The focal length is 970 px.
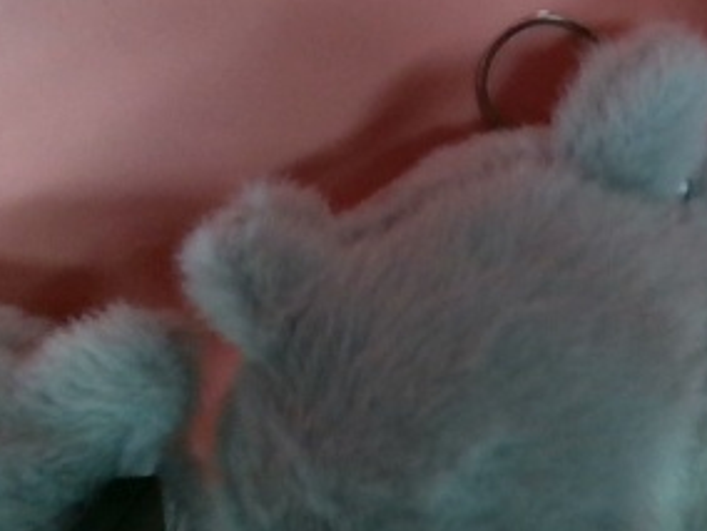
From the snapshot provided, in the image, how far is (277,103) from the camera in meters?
0.17

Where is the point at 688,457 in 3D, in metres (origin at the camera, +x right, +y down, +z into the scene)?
(0.045, 0.026, 0.127)

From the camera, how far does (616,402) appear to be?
0.13 m

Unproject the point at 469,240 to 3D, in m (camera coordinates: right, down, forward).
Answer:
(0.016, -0.004, 0.136)

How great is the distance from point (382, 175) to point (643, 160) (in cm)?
5.6

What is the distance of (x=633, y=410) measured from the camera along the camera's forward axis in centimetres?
12.6

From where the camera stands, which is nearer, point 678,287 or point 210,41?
point 678,287

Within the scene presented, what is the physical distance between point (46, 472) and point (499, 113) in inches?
3.53

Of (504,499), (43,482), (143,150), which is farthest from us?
(143,150)

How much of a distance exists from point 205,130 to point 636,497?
0.09 m

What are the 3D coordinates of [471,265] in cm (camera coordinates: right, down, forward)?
(1.7, 0.0, 13.5)

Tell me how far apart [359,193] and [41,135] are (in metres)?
0.06

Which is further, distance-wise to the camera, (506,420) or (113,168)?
(113,168)

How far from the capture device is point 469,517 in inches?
5.05

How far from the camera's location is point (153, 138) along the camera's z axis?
17.2cm

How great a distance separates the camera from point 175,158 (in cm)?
17.4

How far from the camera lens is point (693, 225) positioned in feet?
0.43

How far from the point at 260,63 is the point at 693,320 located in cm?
8.3

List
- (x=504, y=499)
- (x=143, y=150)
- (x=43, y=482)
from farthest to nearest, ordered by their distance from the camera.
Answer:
(x=143, y=150) → (x=43, y=482) → (x=504, y=499)

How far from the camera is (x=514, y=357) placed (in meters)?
0.13

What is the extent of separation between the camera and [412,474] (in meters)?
0.13

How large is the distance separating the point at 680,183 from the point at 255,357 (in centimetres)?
6.6
